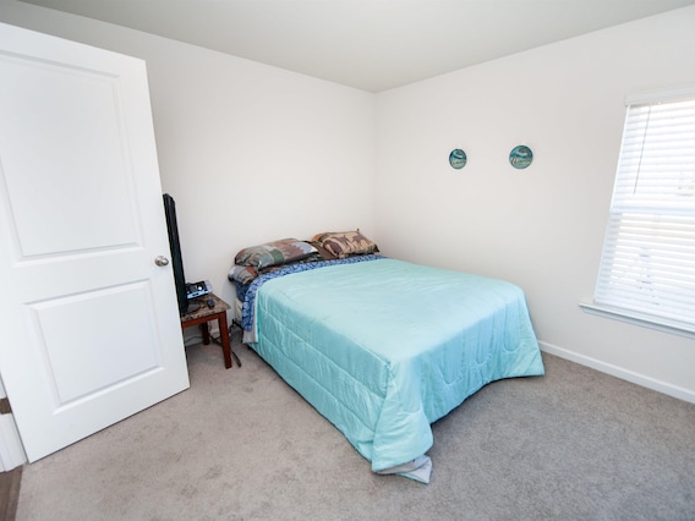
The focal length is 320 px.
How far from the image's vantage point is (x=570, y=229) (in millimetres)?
2319

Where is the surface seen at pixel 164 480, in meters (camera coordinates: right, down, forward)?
(-0.85, 1.03, 1.57)

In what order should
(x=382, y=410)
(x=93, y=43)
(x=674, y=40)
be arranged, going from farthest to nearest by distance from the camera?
1. (x=93, y=43)
2. (x=674, y=40)
3. (x=382, y=410)

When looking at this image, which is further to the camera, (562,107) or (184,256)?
(184,256)

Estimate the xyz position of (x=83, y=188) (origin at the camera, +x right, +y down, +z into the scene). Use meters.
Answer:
(-1.31, -0.36, 1.69)

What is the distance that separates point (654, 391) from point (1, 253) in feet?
12.3

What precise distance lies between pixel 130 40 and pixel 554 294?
11.8 ft

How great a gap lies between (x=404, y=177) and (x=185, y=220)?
219cm

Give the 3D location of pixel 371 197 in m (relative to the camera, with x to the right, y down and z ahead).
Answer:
(0.30, -0.77, 3.92)

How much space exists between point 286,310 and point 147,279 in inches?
32.2

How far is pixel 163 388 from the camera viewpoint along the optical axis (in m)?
2.11

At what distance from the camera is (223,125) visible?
2.75 metres

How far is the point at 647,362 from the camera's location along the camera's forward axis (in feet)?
6.83

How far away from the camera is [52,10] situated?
205 cm

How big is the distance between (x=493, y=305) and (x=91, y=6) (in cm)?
303

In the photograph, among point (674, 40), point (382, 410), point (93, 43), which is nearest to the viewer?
point (382, 410)

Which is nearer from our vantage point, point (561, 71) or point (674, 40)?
point (674, 40)

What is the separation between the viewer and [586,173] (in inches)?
86.4

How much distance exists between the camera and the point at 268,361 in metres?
2.45

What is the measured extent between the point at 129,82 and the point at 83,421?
183 centimetres

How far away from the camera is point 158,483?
1549 millimetres

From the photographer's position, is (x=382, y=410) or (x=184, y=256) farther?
(x=184, y=256)

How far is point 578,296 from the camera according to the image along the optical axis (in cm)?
235
